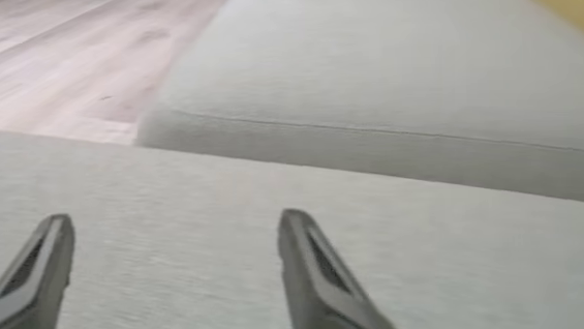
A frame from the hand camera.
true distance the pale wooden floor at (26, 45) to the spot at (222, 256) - 6.2 feet
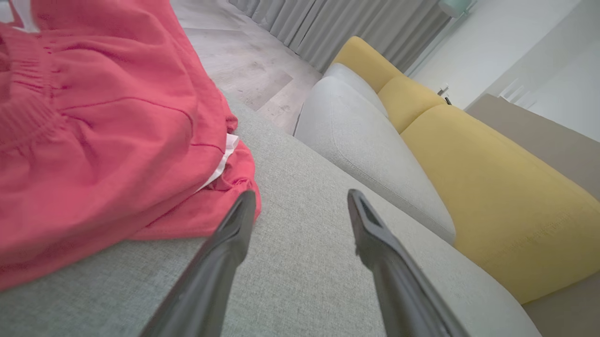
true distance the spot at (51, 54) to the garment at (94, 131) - 0.2 feet
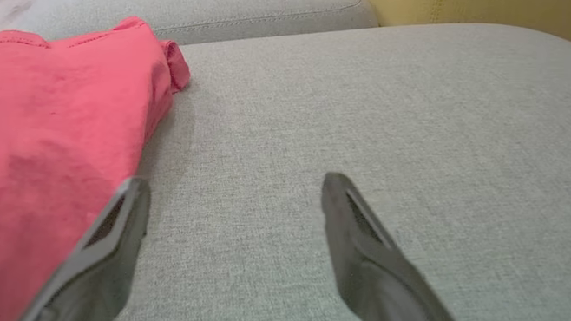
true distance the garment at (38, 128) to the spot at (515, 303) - 0.7 feet
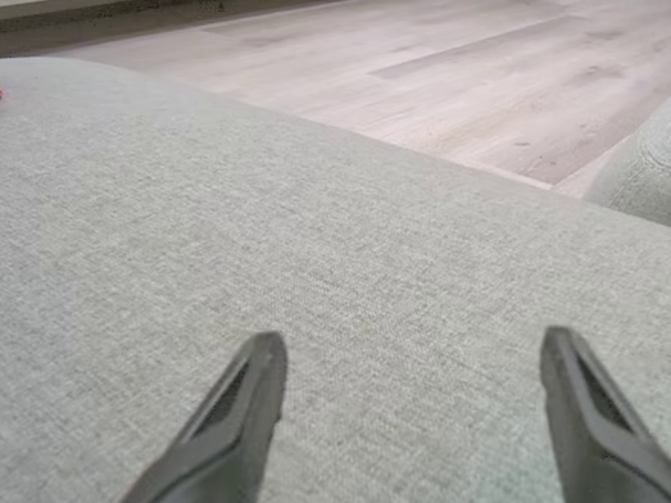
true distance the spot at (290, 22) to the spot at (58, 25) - 2.5 feet
